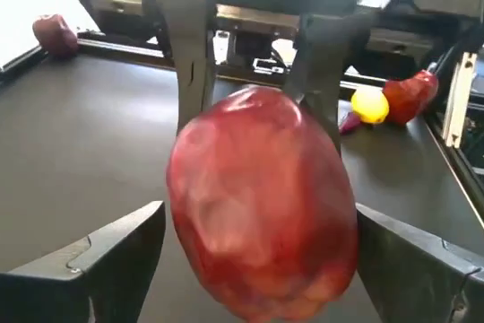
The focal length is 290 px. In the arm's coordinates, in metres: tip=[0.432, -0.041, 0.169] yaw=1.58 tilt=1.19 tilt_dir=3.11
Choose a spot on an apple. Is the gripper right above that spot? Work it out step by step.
Apple: at (260, 197)
Going straight down, the gripper lands at: (257, 215)
Offset right in the picture ≈ -0.004 m
Offset up in the picture ≈ -0.014 m, after correcting for the viewing angle (in raw pixels, the point is above the landing spot)
Picture right, in the arm's axes = (cos(yaw), sin(yaw)) = (cos(1.58), sin(1.58)) = (-0.009, 1.000)
Picture up, in the arm's axes = (-sin(yaw), cos(yaw)) = (-1.000, -0.009)
Move = offset right * picture right + offset up * picture up = -0.004 * (-0.009, 1.000) + (-0.014) * (-1.000, -0.009) = (0.014, -0.004) m
Target = tip + move = (0.432, -0.041) + (0.014, -0.004) = (0.446, -0.045) m
Distance to move = sqrt(0.014^2 + (-0.004)^2) = 0.015 m
Lined up (within 0.02 m)? 0.015 < 0.02, so yes
